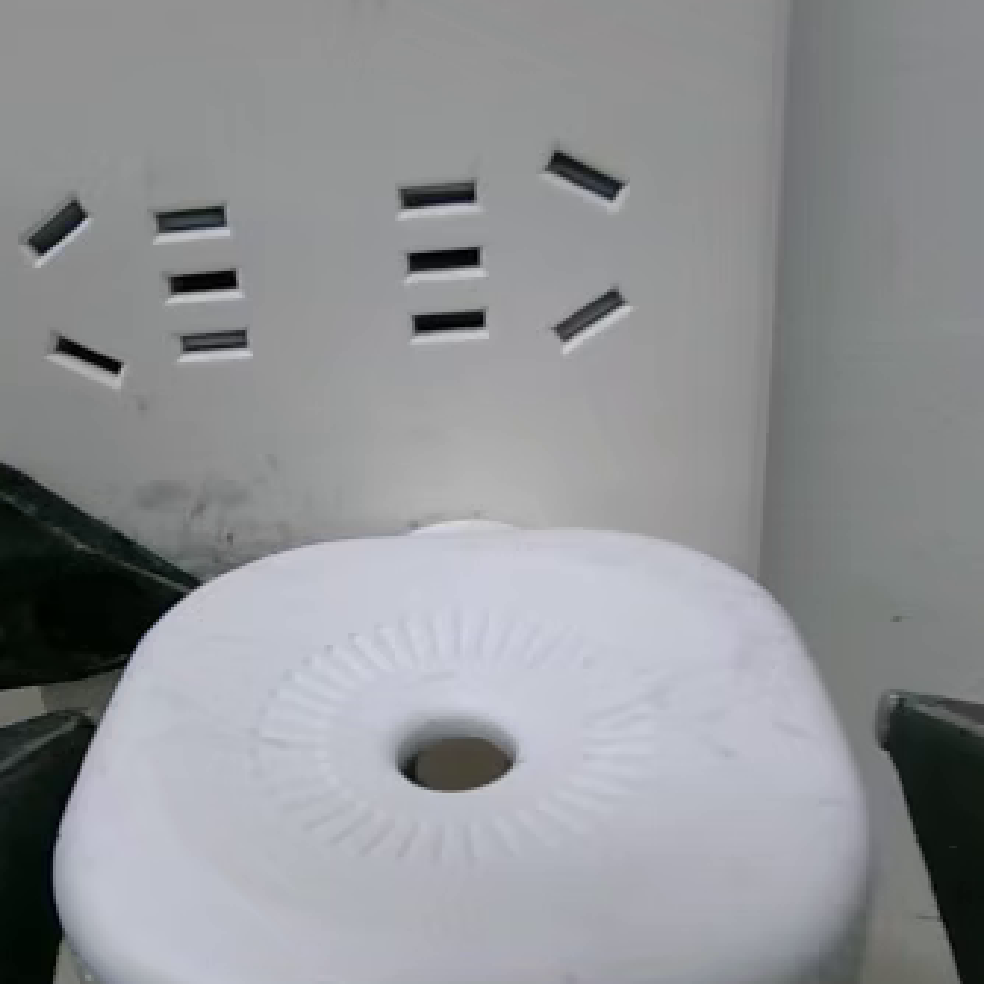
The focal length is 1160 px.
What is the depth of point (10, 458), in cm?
12.5
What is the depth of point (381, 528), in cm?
12.0
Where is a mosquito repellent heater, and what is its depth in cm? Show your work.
Location: (455, 885)
Edge pixels: (63, 925), (867, 925)
Apparent size = 867 - 63 = 804 px
Physical size ≈ 5.2 cm
Depth = focal length × physical size / apparent size = 1160 × 5.2 / 804 = 7.5 cm
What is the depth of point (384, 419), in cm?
11.5
